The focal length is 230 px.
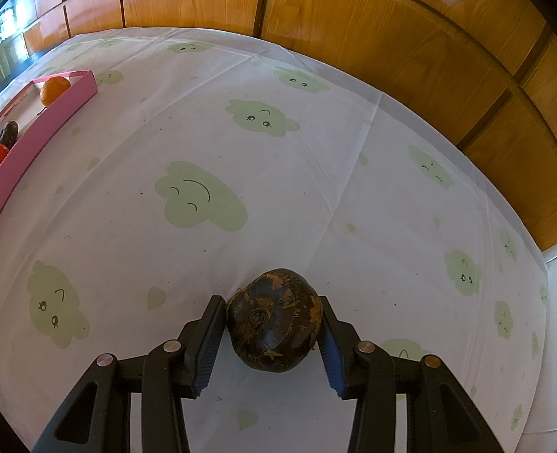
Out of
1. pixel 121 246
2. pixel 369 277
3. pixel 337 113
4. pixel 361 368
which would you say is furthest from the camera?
pixel 337 113

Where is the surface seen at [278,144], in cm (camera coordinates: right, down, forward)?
(0.0, -6.5, 17.8)

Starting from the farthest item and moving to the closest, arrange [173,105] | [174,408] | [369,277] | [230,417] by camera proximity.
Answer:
[173,105]
[369,277]
[230,417]
[174,408]

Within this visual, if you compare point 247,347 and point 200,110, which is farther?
point 200,110

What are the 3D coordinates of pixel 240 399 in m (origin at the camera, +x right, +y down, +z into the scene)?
(-0.019, 0.089, 0.097)

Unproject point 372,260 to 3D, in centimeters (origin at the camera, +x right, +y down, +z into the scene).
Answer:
(6.5, 2.3, 15.1)

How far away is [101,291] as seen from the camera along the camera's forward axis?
10.3cm

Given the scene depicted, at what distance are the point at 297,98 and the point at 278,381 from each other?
24.0 cm

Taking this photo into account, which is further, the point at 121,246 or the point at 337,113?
the point at 337,113

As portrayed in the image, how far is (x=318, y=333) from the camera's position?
0.309 ft

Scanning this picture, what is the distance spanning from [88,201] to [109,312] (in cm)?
8.0

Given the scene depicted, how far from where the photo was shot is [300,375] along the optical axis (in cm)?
10.9

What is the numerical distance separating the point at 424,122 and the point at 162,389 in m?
0.381

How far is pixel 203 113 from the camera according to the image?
0.585 ft

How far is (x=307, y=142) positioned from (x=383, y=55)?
22.6cm

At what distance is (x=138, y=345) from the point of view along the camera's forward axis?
9.7cm

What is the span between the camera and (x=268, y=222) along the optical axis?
0.482 ft

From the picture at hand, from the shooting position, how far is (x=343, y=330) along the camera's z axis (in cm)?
8.7

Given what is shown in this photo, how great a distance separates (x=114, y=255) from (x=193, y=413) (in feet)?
0.330

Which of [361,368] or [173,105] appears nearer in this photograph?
[361,368]

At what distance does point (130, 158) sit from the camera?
145mm

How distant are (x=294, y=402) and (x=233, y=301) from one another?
0.067m

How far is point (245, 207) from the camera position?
14.8 cm
